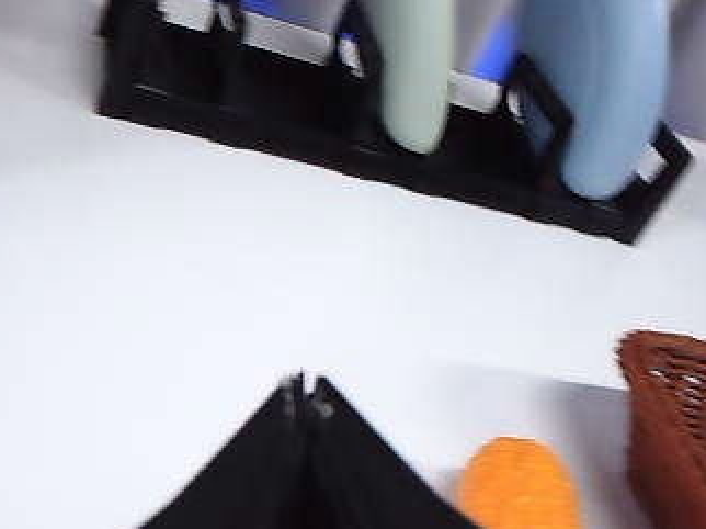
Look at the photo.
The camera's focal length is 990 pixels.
Q1. The corn @ (x=529, y=508), relative to the gripper: left side or right side?
A1. Right.

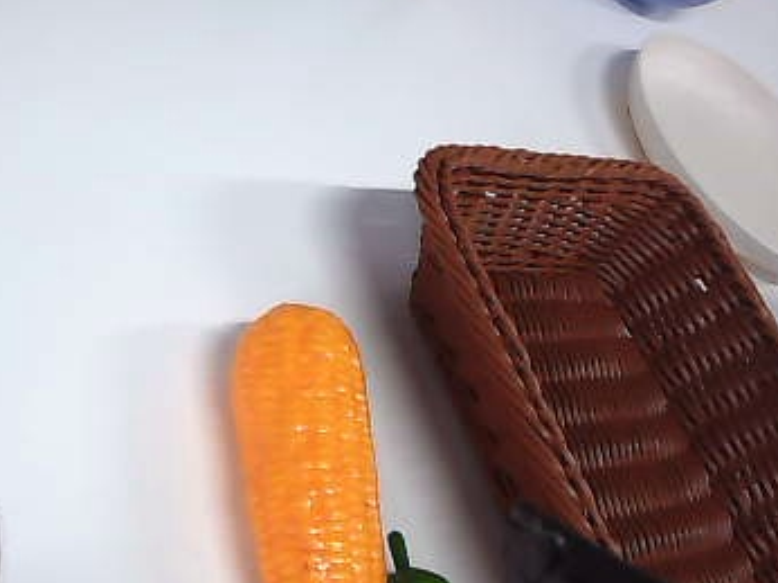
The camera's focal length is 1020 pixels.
Q2. The corn, relative to the gripper: left side or right side?
A2. Right.

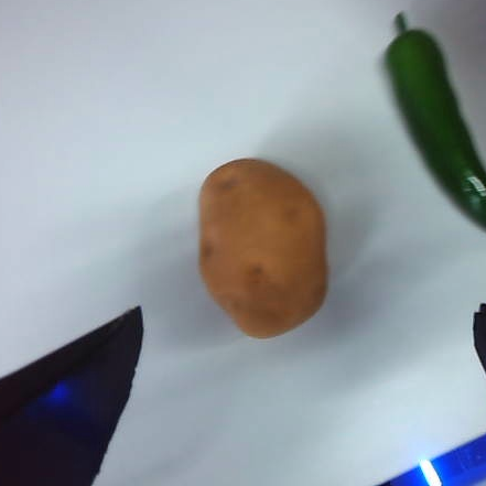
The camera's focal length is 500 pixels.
Q3. The potato, relative to the gripper: left side or right side?
A3. Left.

